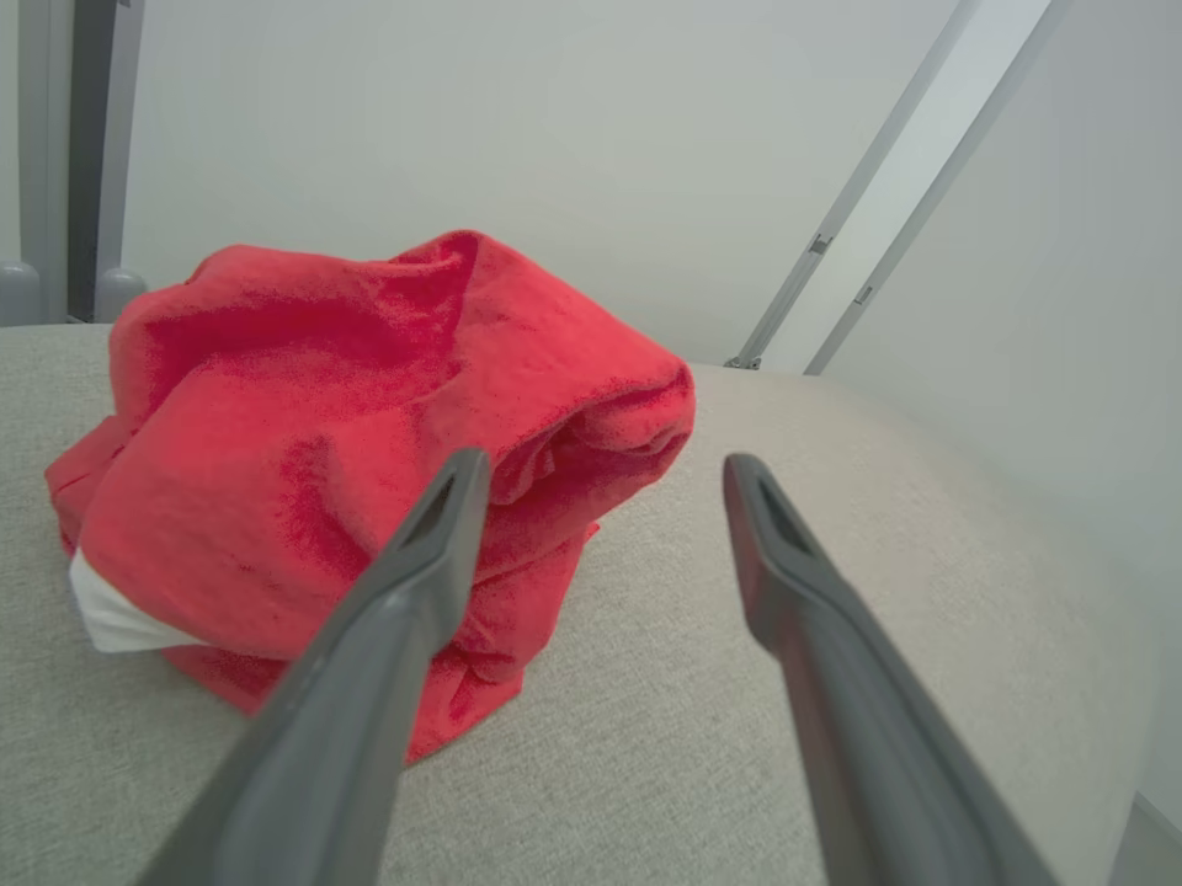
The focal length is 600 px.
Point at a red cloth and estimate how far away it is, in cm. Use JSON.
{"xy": [315, 371], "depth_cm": 16.7}
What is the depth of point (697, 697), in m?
0.25
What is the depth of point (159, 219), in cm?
54.2
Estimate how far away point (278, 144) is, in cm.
56.1
